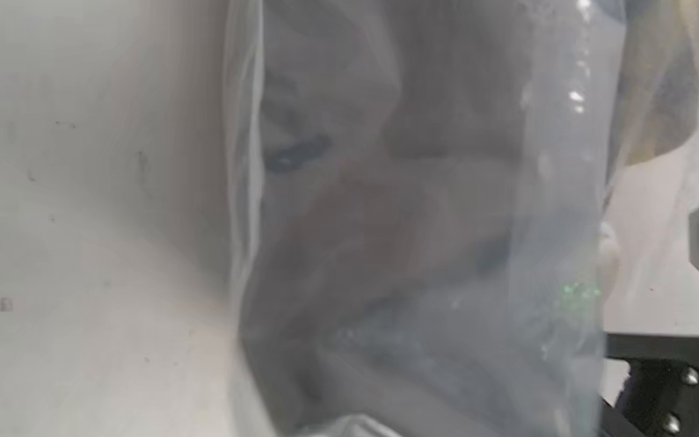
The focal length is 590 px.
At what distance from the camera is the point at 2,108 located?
13.7 cm

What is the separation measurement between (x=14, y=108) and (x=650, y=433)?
283mm

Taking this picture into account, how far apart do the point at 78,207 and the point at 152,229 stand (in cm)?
2.4

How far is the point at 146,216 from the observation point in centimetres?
16.6

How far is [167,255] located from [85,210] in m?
0.029

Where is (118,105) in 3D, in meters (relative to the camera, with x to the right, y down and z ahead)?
(-0.065, -0.029, 0.161)

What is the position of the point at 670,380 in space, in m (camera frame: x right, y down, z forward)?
(0.141, 0.069, 0.281)

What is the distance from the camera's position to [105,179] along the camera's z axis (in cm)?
15.7

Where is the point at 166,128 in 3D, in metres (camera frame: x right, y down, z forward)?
(-0.055, -0.025, 0.172)

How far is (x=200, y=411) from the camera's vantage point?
180 mm

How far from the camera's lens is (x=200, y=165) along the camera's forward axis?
7.15 inches

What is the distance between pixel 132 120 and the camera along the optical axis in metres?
0.164

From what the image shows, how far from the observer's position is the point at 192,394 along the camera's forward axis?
178 mm

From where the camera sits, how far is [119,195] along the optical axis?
16.0 centimetres

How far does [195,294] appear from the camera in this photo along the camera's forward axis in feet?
0.589
